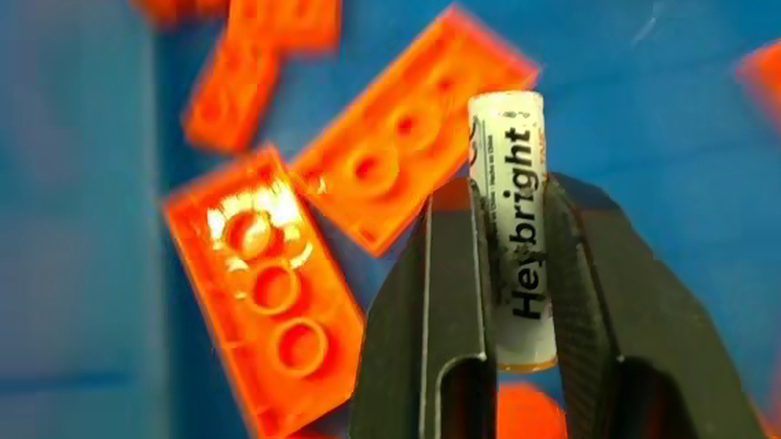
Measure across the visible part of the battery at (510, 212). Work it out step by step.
Real size ≈ 4.8 cm
Opposite edges: (504, 92), (518, 369)
Size in the image = sqrt((518 - 504)^2 + (369 - 92)^2) = 277 px
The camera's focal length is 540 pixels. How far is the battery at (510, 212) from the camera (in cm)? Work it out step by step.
Depth = focal length * real size / size in the image = 540 * 4.8 / 277 = 9.4 cm
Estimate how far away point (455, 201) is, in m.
0.087
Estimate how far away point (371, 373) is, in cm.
6.1
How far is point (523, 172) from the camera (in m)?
0.096
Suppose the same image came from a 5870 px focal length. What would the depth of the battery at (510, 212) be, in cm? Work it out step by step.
Depth = focal length * real size / size in the image = 5870 * 4.8 / 277 = 101.7 cm
